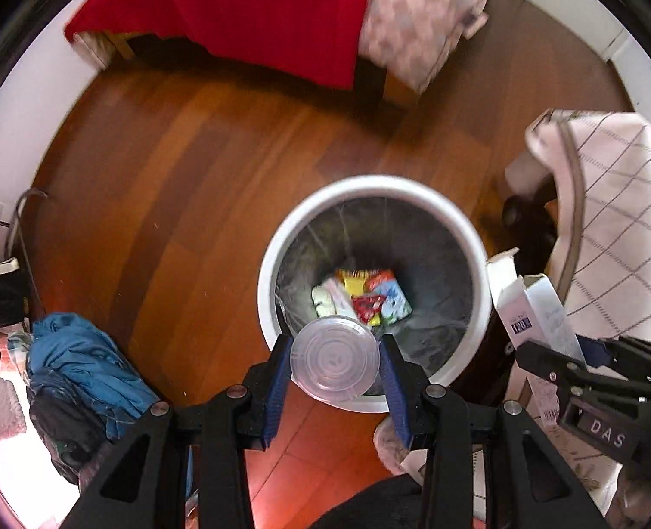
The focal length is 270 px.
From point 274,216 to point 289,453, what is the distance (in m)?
0.54

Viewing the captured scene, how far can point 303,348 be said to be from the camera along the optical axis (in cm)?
12.6

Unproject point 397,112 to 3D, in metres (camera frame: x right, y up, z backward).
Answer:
(0.177, 0.386, -0.570)

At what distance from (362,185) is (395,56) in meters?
0.30

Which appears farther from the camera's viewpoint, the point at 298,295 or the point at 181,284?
the point at 181,284

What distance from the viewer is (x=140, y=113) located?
0.64 m

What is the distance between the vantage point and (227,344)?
0.53 metres

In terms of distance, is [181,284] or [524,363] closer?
[524,363]

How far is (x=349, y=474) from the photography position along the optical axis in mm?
469

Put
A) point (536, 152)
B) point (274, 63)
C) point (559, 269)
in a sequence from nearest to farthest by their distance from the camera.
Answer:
point (559, 269) → point (536, 152) → point (274, 63)

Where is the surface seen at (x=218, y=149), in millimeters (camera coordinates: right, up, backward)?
(-274, 292, -587)

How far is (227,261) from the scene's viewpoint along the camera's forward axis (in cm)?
54.9

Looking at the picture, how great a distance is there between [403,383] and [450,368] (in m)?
0.20

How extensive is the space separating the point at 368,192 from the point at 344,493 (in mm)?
658

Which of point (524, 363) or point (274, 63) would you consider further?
point (274, 63)

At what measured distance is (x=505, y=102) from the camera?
56.4cm

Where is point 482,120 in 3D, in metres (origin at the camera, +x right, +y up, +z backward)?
(0.429, 0.404, -0.557)

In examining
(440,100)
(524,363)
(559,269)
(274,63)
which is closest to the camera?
(524,363)

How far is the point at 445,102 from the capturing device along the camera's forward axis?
0.57 metres

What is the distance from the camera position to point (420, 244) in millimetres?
341

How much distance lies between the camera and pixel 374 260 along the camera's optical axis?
48.0cm

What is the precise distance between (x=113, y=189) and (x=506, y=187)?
111.2 cm

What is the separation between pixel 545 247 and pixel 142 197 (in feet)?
3.35
